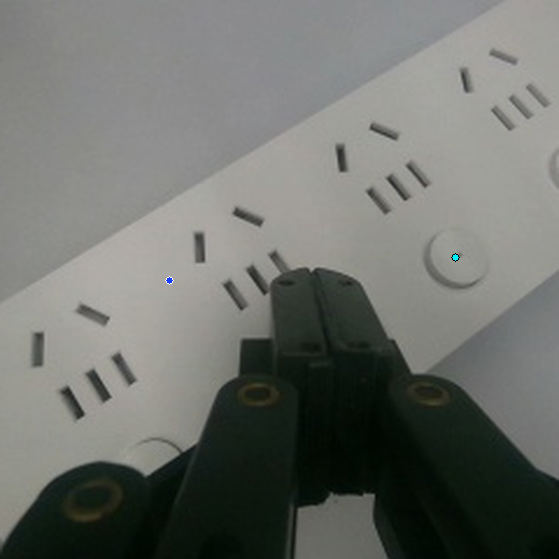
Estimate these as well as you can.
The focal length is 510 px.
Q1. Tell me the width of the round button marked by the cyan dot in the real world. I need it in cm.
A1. approximately 1.4 centimeters

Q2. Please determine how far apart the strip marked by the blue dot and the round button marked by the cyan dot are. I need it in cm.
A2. approximately 6.7 centimeters

